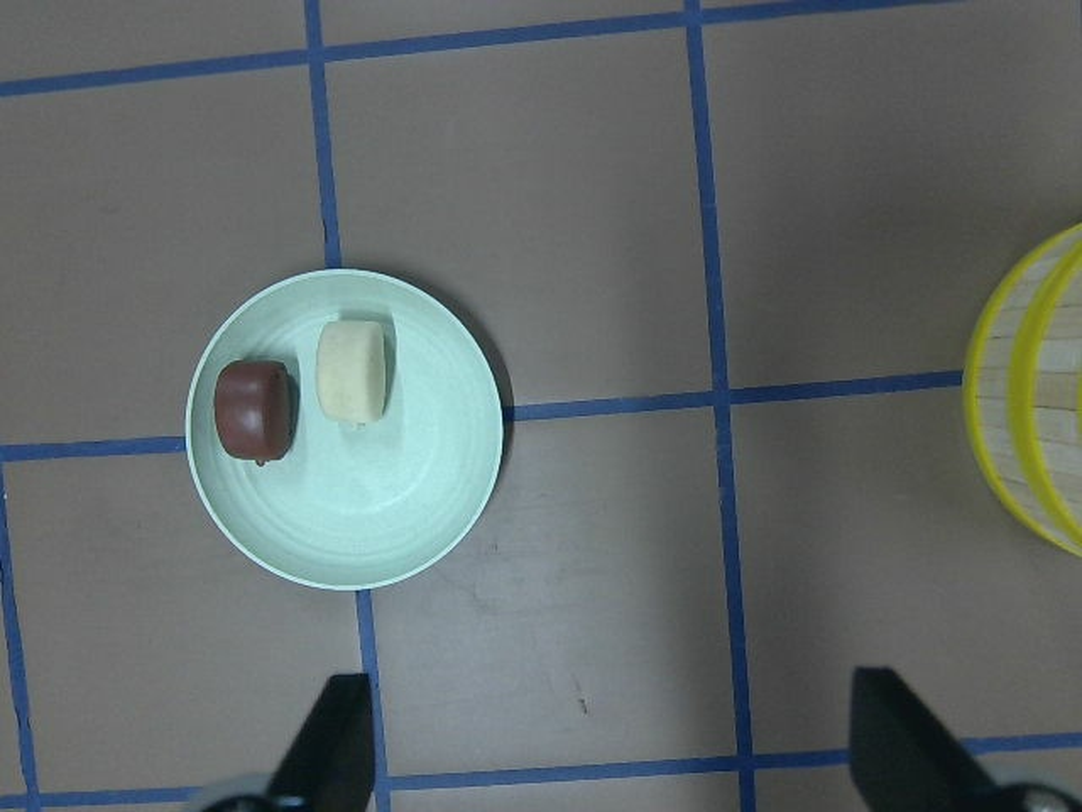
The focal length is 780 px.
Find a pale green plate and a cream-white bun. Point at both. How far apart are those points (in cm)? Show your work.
Pale green plate: at (389, 508), depth ~ 51.2 cm
Cream-white bun: at (352, 373), depth ~ 46.8 cm
Gap across the image ~ 8.8 cm
Depth gap = 51.2 - 46.8 = 4.4 cm
Total distance = sqrt(gap across the image**2 + depth gap**2) = sqrt(8.8**2 + 4.4**2) = 9.8 cm
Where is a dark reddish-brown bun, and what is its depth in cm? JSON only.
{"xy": [254, 411], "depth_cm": 47.4}
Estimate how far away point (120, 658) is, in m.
0.53
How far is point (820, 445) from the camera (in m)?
0.50
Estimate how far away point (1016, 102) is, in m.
0.49
